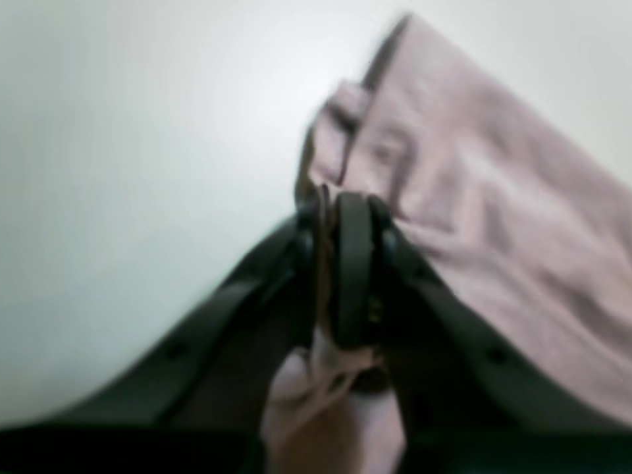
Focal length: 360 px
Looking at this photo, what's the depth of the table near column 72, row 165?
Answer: 11.3 cm.
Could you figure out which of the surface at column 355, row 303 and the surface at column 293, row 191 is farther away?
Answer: The surface at column 293, row 191.
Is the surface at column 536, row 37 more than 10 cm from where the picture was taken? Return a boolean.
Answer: True
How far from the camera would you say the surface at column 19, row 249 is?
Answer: 10.9 cm.
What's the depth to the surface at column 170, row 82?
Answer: 11.9 cm.
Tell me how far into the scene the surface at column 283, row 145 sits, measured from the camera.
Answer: 12.4 cm.
